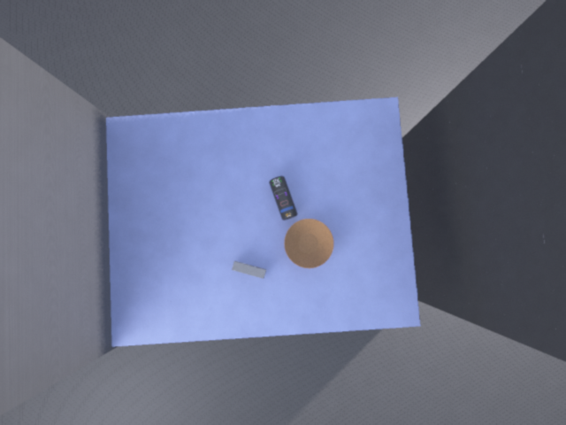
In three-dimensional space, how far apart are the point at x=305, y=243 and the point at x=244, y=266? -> 0.205 m
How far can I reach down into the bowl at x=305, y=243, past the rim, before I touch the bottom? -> 0.043 m
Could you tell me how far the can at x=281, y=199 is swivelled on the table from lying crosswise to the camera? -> 71°
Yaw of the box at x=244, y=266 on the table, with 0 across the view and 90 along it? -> 15°
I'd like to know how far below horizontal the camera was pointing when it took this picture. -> 85°
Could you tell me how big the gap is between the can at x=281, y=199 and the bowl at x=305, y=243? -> 0.018 m
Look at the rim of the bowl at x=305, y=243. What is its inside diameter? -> 0.150 m
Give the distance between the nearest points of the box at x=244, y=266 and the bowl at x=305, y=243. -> 0.080 m
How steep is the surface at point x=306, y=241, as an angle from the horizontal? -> 0°
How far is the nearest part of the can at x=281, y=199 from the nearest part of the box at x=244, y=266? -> 0.163 m
